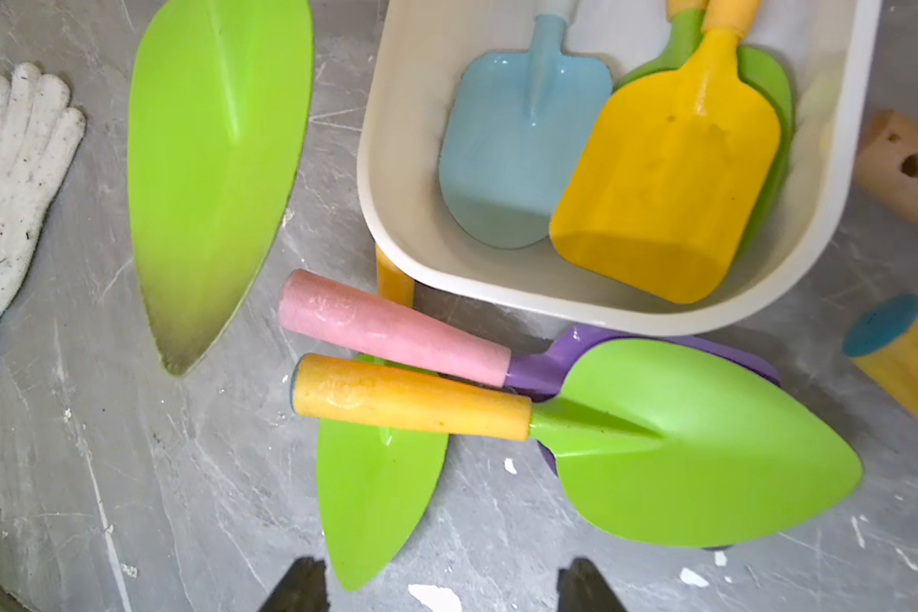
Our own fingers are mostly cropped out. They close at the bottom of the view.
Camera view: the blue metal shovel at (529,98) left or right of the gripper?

Right.

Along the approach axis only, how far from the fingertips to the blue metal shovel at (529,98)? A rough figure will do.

20 cm.

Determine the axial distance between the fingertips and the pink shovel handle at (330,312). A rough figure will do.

13 cm.

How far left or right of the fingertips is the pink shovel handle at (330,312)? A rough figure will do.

Left by 4 cm.

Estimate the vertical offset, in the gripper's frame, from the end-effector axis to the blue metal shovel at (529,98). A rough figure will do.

Up by 5 cm.

